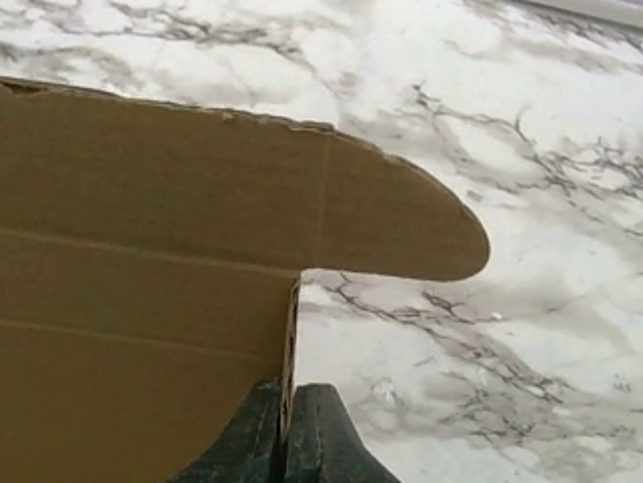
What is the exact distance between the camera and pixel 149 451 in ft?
0.60

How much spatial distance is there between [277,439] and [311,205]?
40 millimetres

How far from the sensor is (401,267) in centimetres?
13.9

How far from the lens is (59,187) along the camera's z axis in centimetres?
13.6

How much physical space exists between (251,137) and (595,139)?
0.30 metres

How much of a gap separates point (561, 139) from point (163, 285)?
290mm

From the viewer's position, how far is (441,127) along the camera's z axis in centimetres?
38.8

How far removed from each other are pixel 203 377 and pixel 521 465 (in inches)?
6.88

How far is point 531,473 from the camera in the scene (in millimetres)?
292

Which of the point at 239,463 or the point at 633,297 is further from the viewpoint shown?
the point at 633,297

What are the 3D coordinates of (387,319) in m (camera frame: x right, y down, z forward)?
(0.027, 0.032, 0.325)

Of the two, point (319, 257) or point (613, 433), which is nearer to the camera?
point (319, 257)

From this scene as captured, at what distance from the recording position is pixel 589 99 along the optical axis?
40.7 centimetres

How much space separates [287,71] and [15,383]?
26.3 centimetres

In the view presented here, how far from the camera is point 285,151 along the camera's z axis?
0.13 meters

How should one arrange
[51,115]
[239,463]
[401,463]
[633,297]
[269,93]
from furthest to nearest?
[269,93], [633,297], [401,463], [51,115], [239,463]

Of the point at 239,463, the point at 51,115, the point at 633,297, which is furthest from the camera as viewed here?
the point at 633,297

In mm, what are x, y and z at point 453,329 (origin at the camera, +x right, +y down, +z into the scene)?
(55, 37, 325)

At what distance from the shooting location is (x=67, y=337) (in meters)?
0.16

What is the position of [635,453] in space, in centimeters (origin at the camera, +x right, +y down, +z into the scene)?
(12.2, 8.3, 30.0)

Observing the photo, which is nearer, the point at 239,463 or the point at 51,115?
the point at 239,463

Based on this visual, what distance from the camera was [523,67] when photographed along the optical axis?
41.6cm

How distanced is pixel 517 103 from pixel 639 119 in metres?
0.06
